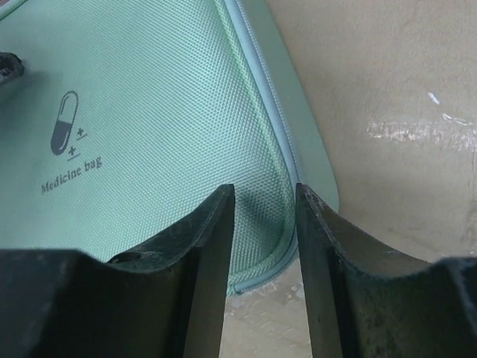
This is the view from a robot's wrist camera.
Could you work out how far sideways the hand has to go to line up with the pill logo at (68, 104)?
left: 116 millimetres
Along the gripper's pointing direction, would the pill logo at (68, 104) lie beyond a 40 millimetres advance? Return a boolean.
true
